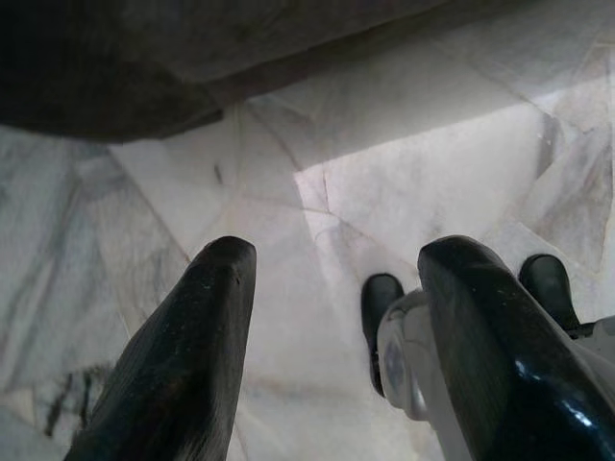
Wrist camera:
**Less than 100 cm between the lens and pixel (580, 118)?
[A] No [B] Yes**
B

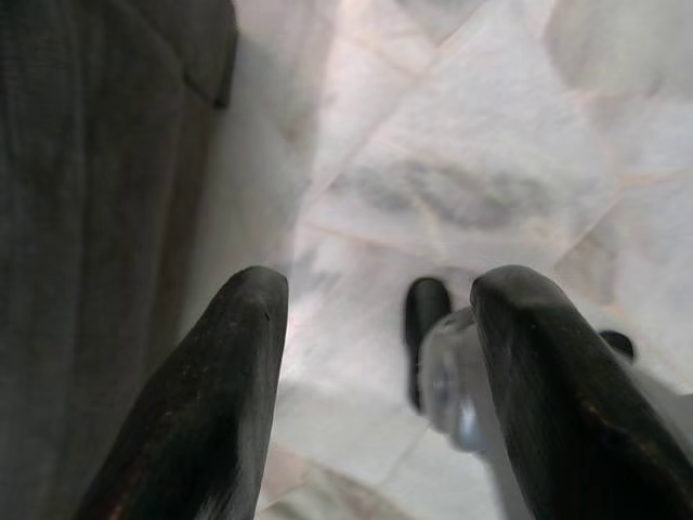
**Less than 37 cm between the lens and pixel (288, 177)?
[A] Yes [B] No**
B

